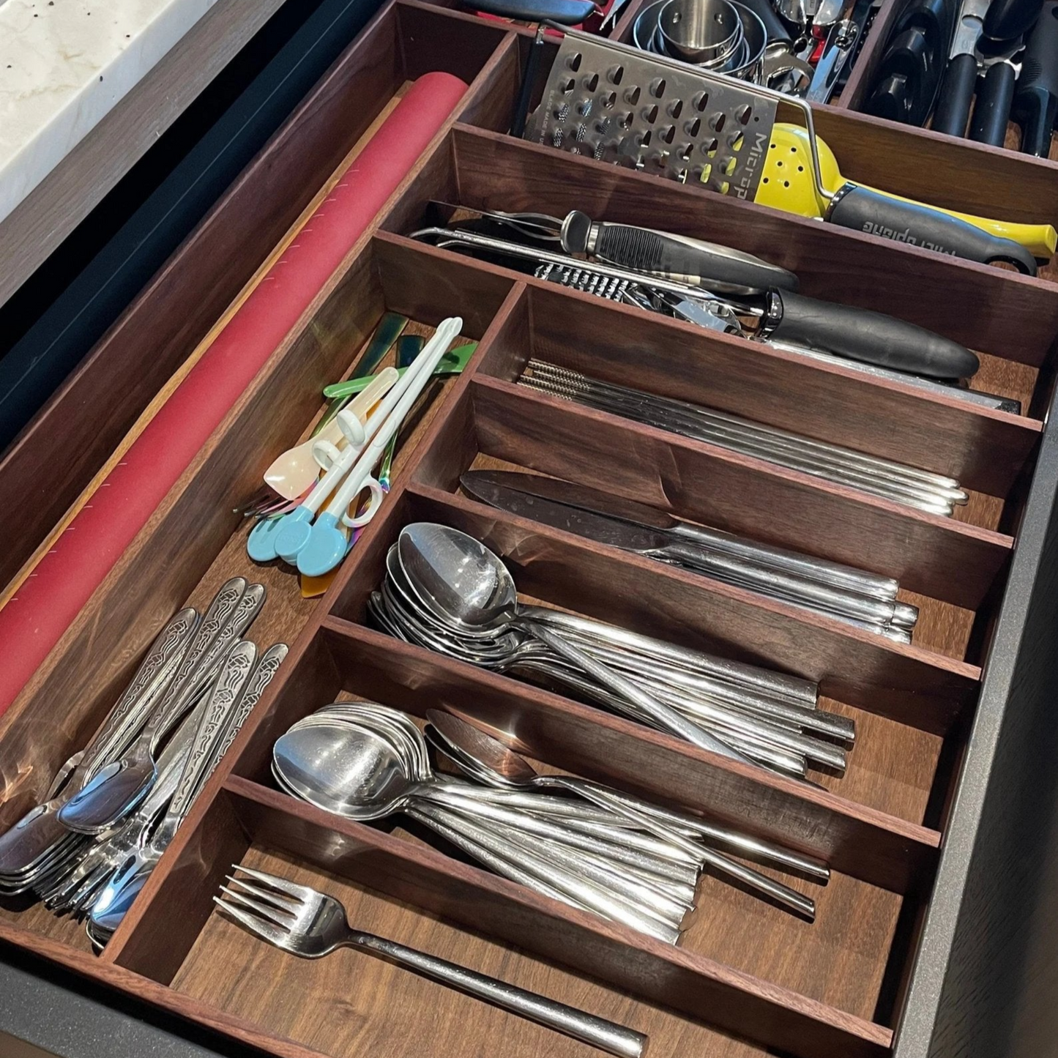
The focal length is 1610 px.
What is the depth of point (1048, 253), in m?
0.83
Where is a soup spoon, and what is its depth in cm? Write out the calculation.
Pixel: (387, 791)
Endpoints: (280, 741), (676, 934)
Size in the image = sqrt((676 - 280)^2 + (934 - 741)^2) = 441 px
Physical size ≈ 18.3 cm
Distance from the camera = focal length * physical size / size in the image = 1610 * 18.3 / 441 = 66.8 cm
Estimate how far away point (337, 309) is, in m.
0.77
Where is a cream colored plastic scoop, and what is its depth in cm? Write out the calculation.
Pixel: (302, 456)
Endpoints: (275, 490), (396, 370)
Size in the image = sqrt((396 - 275)^2 + (490 - 370)^2) = 170 px
Physical size ≈ 7.9 cm
Distance from the camera = focal length * physical size / size in the image = 1610 * 7.9 / 170 = 74.8 cm
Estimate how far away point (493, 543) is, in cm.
72.2
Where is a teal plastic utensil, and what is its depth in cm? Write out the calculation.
Pixel: (361, 473)
Endpoints: (308, 575), (454, 316)
Size in the image = sqrt((454 - 308)^2 + (575 - 316)^2) = 297 px
Physical size ≈ 13.5 cm
Distance from the camera = focal length * physical size / size in the image = 1610 * 13.5 / 297 = 73.2 cm
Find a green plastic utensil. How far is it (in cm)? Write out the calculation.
Pixel: (442, 370)
Endpoints: (323, 395), (473, 354)
Size in the image = sqrt((473 - 323)^2 + (395 - 354)^2) = 156 px
Physical size ≈ 7.5 cm
Distance from the camera = focal length * physical size / size in the image = 1610 * 7.5 / 156 = 77.4 cm
